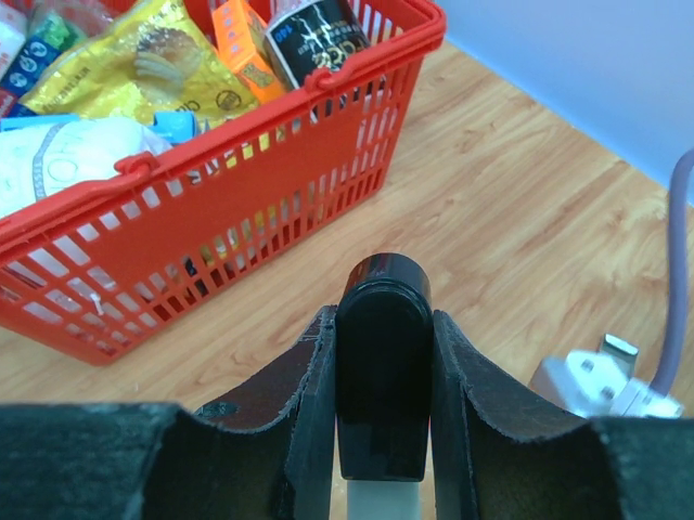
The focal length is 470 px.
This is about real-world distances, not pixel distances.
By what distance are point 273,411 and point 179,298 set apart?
0.429 m

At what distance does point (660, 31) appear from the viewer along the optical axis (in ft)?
1.900

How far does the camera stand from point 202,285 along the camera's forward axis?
19.41 inches

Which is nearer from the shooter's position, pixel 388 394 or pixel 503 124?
pixel 388 394

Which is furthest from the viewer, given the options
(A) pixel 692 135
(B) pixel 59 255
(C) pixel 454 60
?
(C) pixel 454 60

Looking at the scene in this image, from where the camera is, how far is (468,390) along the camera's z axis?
0.271 ft

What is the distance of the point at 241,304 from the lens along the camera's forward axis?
20.59 inches

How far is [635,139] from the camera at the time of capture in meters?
0.684

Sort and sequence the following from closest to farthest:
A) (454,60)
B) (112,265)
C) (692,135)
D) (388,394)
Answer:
(388,394)
(112,265)
(692,135)
(454,60)

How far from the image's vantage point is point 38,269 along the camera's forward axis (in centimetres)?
32.5

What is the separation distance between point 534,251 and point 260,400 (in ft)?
1.791

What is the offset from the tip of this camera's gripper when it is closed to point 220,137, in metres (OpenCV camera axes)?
(-0.099, -0.104, 0.186)

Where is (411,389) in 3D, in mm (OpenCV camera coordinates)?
(18, 36, 130)

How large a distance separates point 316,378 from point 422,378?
0.047 m

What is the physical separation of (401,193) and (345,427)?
500 millimetres

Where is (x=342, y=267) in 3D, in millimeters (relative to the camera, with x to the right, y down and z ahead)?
(-4, 8, 550)

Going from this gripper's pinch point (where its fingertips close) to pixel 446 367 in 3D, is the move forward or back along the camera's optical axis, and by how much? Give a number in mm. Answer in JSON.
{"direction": "back", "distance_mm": 52}

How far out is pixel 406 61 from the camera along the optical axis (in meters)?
0.405

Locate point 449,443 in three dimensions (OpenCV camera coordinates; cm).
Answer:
(2.0, 3.6, 9.1)

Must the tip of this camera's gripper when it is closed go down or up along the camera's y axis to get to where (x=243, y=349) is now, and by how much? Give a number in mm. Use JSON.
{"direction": "down", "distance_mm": 74}

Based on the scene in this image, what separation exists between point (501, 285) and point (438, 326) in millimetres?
444

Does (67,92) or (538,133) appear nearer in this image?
(67,92)

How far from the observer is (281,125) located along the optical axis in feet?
1.190

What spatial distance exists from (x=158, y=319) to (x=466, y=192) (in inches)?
15.71

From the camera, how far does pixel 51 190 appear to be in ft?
1.130

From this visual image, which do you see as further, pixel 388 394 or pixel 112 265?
pixel 112 265

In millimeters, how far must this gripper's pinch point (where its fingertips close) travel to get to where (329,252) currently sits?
415
